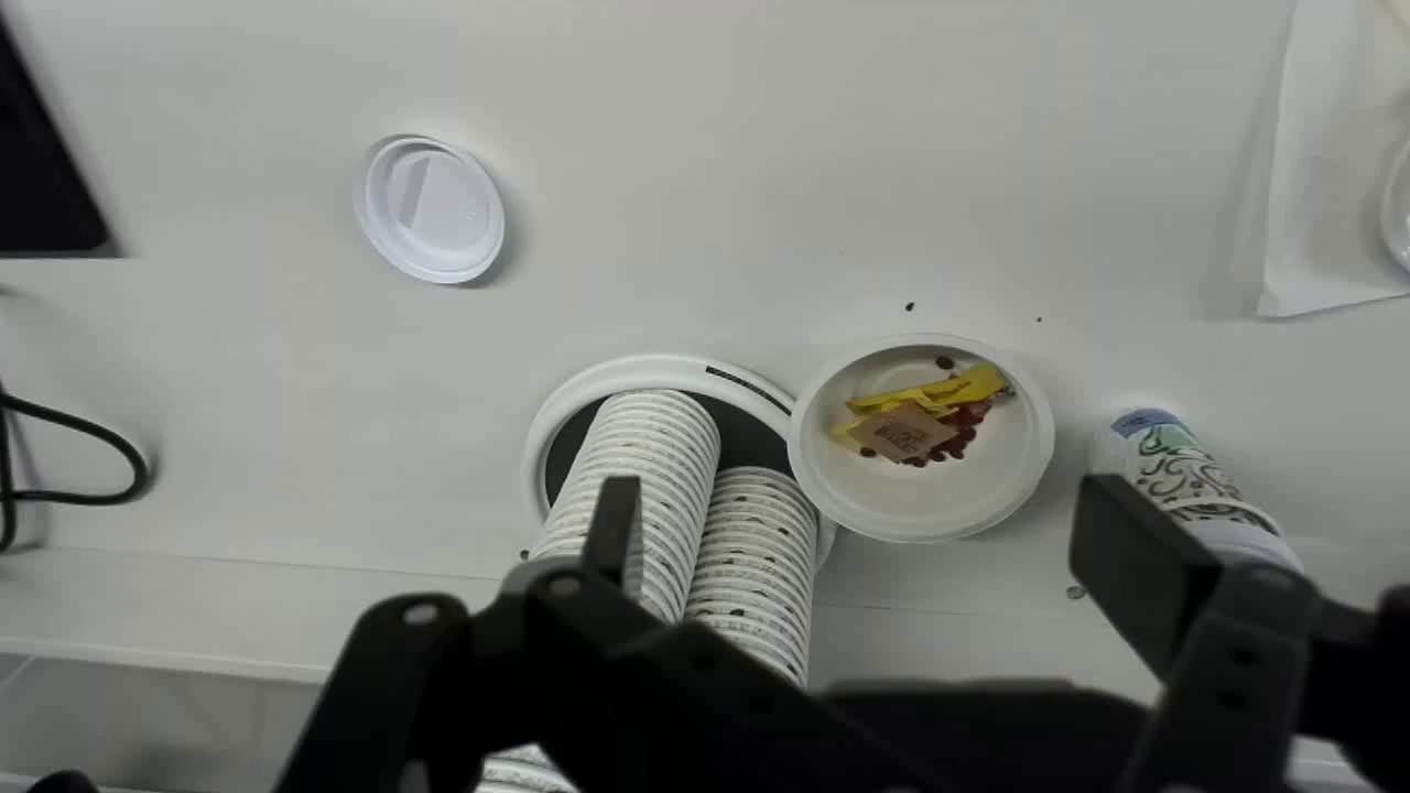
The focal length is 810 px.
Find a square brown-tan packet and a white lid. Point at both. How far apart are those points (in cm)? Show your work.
Square brown-tan packet: at (903, 431), depth ≈ 51.4 cm
White lid: at (436, 209), depth ≈ 50.8 cm
Offset in the image plane ≈ 32.6 cm
Depth offset = 51.4 - 50.8 = 0.6 cm
Straight-line distance = √(offset in the image plane² + depth offset²) = √(32.6² + 0.6²) = 32.6 cm
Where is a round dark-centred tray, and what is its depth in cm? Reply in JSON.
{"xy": [566, 394], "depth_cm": 54.0}
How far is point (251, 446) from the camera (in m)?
0.654
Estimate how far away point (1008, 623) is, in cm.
62.0
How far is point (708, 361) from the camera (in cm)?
51.8
